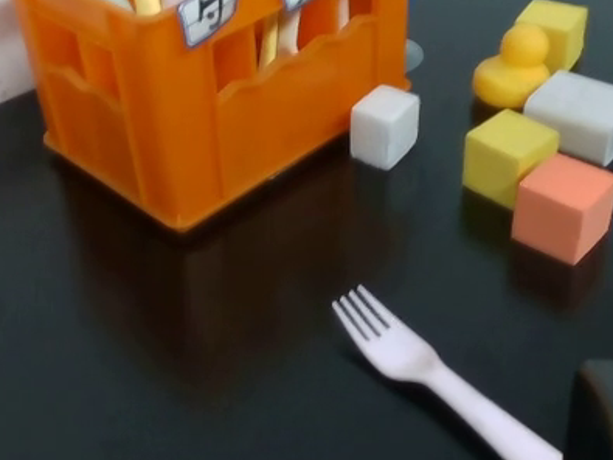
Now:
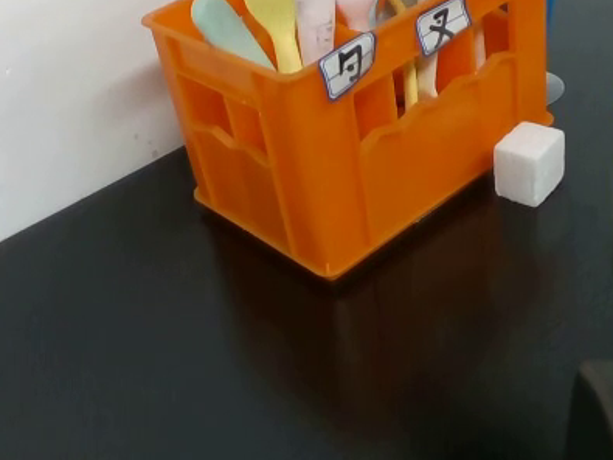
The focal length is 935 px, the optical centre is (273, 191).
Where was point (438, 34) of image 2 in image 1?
out of view
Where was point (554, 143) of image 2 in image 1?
[409, 108]
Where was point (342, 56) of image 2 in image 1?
[202, 2]
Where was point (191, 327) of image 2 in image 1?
[31, 275]
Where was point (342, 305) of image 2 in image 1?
[192, 257]
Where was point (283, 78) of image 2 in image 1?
[139, 20]
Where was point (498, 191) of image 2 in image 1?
[353, 153]
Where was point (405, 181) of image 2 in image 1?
[262, 136]
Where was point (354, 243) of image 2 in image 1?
[207, 197]
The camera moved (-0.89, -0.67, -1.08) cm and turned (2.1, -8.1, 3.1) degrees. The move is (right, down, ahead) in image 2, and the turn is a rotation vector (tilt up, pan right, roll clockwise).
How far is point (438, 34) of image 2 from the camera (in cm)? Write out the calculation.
In image 1: out of view, so can't triangulate
Estimated depth ≈ 50.0 cm
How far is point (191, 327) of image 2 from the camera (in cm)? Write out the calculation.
In image 1: (31, 275)
Lens distortion: small
Corrected for the turn = (31, 275) rotated by (-2.1, 8.1, -3.1) degrees = (173, 316)
Parallax in x = 173 - 191 = -18 px
Pixels from centre = 173 - 273 = -100 px
Depth = (focal length × move right - pixels from centre × move ahead) / parallax = (935 × (-0.89) - (-100) × (-1.08)) / (-18) = (-832.15 - 108) / (-18) = -940.15 / (-18) = 52.2 cm
